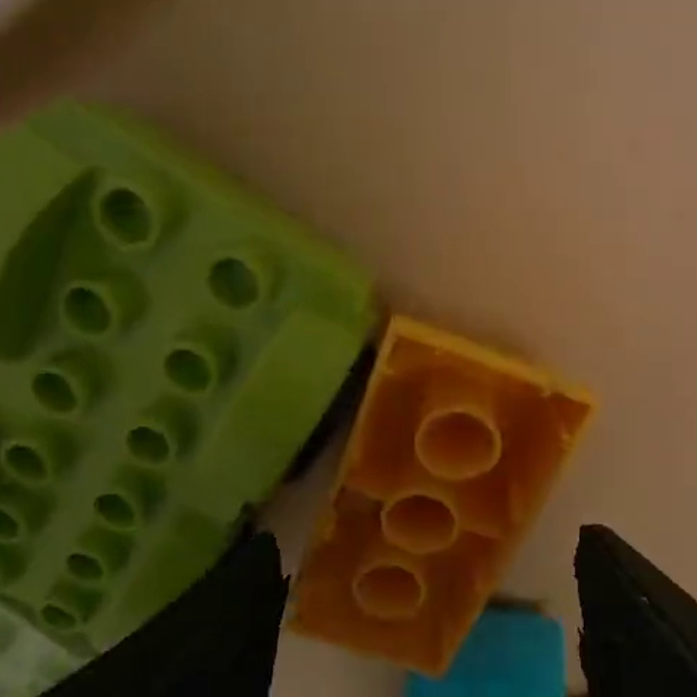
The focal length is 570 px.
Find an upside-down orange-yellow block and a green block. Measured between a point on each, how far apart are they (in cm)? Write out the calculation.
Upside-down orange-yellow block: pixel (461, 443), depth ≈ 8.7 cm
Green block: pixel (141, 334), depth ≈ 8.4 cm
Gap in the image plane ≈ 5.0 cm
Depth gap = 8.7 - 8.4 = 0.3 cm
Distance = √(gap in the image plane² + depth gap²) = √(5.0² + 0.3²) = 5.0 cm
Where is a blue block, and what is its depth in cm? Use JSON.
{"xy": [504, 654], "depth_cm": 11.8}
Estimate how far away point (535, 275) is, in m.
0.10
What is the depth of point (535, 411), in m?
0.09
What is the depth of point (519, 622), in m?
0.12
